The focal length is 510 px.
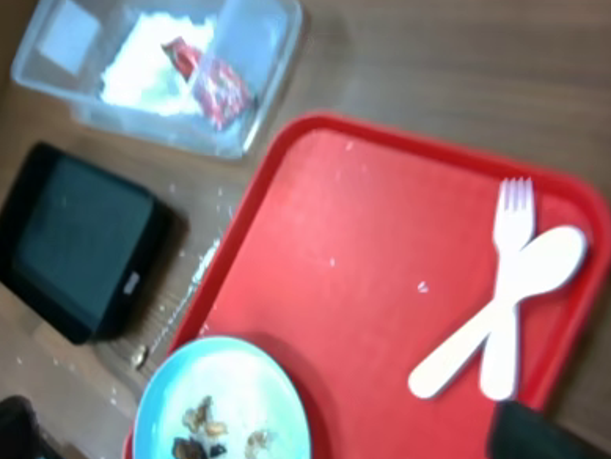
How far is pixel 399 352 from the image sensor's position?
405 millimetres

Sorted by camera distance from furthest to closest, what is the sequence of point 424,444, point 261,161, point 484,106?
point 261,161 > point 484,106 > point 424,444

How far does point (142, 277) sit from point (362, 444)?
0.284m

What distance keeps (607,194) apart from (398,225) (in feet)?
0.489

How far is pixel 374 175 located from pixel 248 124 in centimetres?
15.5

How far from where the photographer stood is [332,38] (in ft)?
1.719

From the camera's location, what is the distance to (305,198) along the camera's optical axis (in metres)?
0.483

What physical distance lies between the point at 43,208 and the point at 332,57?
0.434m

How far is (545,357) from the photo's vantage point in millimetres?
360

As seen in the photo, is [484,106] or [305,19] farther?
[305,19]

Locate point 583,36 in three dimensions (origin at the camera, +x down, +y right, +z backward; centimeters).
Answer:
(-15.0, 21.5, -41.5)

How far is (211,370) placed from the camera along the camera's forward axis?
0.468m

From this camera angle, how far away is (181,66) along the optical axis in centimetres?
57.1

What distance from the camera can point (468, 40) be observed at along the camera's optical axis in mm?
458

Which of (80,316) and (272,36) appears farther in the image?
(80,316)

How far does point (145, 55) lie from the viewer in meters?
0.622

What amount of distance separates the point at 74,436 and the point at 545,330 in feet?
1.567

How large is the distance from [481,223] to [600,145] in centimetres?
9.9

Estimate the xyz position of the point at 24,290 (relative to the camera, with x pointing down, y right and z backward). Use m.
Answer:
(0.079, -0.368, -0.634)

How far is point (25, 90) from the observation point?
76.6 cm

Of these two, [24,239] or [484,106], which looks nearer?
[484,106]

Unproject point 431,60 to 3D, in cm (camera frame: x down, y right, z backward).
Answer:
(-15.1, 11.1, -46.7)

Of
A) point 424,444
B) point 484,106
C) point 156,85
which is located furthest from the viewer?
point 156,85
